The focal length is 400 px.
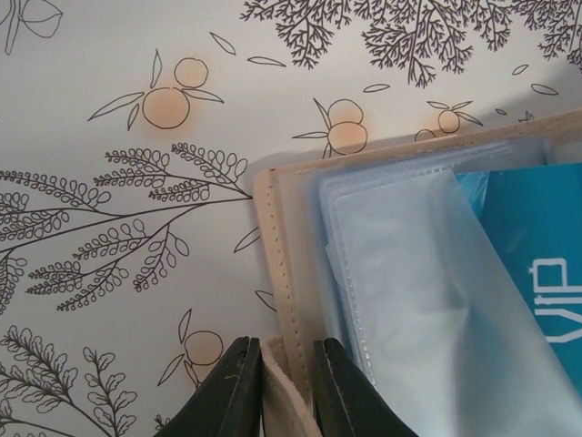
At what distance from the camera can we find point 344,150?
0.106 meters

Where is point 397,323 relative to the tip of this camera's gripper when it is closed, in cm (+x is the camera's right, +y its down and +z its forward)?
(2.7, -0.8, 0.4)

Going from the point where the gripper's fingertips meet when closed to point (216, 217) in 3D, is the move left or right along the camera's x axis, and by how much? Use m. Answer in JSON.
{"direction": "left", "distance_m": 0.018}

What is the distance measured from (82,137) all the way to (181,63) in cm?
3.1

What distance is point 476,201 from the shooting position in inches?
3.93

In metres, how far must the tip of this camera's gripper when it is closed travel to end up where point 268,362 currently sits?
0.010

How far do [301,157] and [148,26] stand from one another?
0.051 meters

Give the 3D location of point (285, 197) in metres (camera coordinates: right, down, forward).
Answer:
(-0.002, -0.005, 0.100)

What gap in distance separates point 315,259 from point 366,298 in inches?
0.61

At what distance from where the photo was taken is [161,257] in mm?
96

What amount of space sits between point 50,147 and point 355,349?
0.089 metres

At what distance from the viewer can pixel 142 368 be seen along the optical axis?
3.73 inches

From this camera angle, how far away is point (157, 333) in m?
0.096

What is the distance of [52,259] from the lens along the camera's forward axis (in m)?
0.092

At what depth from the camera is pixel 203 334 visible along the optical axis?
0.320 ft

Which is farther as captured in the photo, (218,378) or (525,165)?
(525,165)

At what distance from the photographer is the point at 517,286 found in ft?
0.323

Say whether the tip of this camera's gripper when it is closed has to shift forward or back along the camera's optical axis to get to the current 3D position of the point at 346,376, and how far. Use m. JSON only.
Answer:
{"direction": "back", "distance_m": 0.024}

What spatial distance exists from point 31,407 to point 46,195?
0.050 m

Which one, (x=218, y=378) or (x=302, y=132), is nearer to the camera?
(x=218, y=378)

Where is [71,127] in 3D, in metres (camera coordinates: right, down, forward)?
(-0.053, -0.022, 0.093)

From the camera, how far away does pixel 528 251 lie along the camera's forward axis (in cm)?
9.7

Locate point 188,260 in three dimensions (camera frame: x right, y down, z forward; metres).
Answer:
(-0.025, 0.011, 0.097)

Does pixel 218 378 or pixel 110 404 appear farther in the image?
pixel 110 404

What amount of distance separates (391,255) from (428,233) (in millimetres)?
11
